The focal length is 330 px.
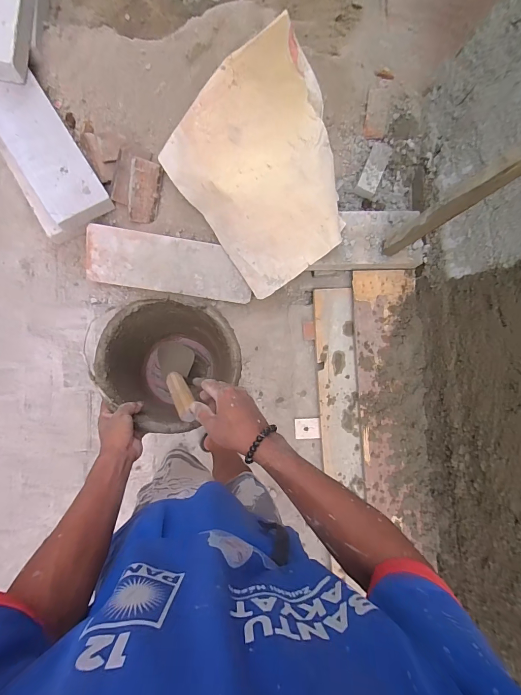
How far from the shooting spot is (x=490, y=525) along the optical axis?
3.061ft

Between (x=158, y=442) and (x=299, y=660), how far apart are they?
1.04 m

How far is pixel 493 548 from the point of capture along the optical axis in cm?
92.5

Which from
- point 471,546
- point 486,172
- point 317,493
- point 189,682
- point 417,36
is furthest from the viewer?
point 417,36

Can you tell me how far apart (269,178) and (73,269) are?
73.8 centimetres

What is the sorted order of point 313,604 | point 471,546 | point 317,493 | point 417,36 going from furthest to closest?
point 417,36
point 471,546
point 317,493
point 313,604

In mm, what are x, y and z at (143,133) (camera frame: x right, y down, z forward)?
(-366, -671, 1035)

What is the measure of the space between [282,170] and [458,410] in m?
0.93

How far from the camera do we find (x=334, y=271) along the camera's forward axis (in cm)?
120.0

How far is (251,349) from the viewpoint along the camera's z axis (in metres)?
1.28

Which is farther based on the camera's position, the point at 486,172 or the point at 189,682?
the point at 486,172

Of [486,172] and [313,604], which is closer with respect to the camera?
[313,604]

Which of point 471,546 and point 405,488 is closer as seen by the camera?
point 471,546

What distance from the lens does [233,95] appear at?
0.94 m

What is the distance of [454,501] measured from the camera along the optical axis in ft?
3.47

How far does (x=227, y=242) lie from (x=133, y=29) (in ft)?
3.08

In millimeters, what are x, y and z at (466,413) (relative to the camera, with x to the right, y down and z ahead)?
(631, 201, 1007)

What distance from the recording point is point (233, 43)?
2.981 ft

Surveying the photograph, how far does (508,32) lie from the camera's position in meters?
0.87

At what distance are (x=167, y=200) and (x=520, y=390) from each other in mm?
1175

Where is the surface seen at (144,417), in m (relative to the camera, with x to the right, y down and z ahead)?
(-0.196, 0.119, 0.558)

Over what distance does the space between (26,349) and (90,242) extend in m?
0.42

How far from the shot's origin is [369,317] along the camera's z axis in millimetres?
1183
